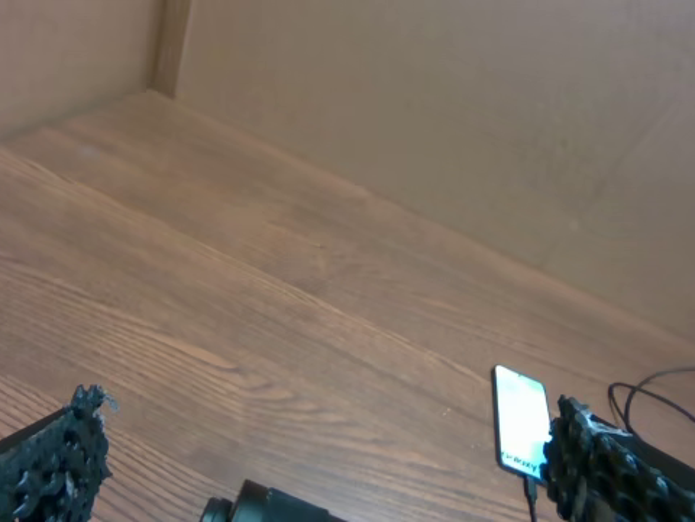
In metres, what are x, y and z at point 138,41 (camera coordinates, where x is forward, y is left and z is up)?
(0.866, 0.393, 0.412)

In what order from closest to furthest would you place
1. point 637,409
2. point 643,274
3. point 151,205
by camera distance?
1. point 151,205
2. point 637,409
3. point 643,274

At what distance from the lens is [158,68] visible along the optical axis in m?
0.931

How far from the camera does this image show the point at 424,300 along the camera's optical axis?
72.4cm

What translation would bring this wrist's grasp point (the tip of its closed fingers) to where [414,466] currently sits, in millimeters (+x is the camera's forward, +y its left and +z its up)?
(393, -73, -179)

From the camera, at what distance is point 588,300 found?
3.013ft

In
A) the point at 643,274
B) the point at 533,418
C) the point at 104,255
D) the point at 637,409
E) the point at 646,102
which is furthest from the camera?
the point at 643,274

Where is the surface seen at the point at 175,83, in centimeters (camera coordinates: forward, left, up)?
(93.5, 34.6, 35.8)

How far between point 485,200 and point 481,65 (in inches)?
9.57

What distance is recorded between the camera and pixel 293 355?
54.3cm

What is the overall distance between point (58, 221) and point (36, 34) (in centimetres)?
28.8

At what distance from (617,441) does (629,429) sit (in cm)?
70.9

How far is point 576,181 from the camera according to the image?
85.3 centimetres

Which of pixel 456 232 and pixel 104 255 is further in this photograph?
pixel 456 232

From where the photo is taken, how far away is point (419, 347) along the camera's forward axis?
635 mm

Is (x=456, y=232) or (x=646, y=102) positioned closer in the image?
(x=646, y=102)

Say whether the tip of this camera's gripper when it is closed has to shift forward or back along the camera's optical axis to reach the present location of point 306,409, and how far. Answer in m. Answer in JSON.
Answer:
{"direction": "forward", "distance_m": 0.398}

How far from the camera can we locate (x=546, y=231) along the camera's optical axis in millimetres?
909

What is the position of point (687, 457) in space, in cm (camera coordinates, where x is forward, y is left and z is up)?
(66.0, -47.0, -27.2)

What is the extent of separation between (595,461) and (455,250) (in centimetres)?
82.0

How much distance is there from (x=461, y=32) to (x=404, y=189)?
0.291m

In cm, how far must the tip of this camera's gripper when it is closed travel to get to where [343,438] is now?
41.4

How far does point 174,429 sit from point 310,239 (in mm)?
380

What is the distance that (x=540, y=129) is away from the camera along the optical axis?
82.3 cm

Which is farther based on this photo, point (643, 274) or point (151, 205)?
point (643, 274)

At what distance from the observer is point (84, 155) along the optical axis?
2.278ft

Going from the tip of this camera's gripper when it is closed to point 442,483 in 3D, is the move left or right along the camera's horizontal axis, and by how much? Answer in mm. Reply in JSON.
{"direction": "right", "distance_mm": 101}
